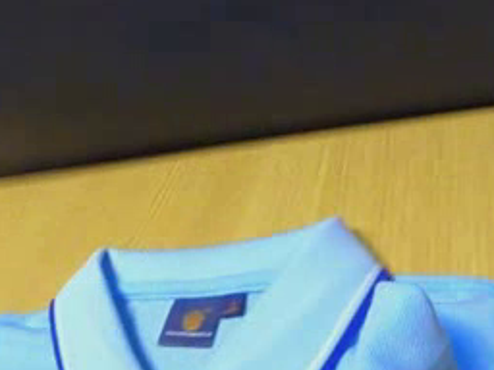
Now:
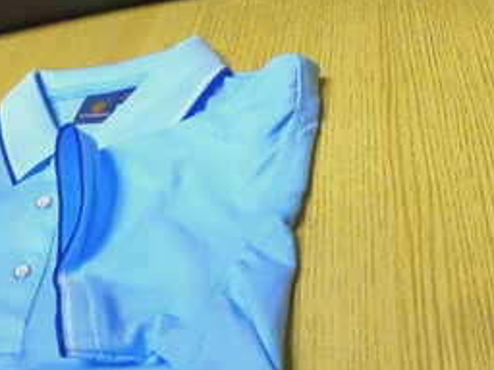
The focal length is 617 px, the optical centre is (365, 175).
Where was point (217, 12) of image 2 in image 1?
[347, 161]
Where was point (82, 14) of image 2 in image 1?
[166, 151]
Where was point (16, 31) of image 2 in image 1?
[85, 167]
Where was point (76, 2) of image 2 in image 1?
[154, 135]
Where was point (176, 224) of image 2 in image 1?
out of view
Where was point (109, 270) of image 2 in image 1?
out of view
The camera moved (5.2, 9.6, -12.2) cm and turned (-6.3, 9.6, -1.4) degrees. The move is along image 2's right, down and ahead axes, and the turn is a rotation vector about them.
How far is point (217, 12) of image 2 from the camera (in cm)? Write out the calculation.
Same point in image 1: (347, 161)
Lens distortion: too large to triangulate
Estimated depth ≈ 46.8 cm
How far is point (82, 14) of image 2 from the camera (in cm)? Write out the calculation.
Same point in image 1: (166, 151)
Lens distortion: too large to triangulate
Estimated depth ≈ 49.3 cm
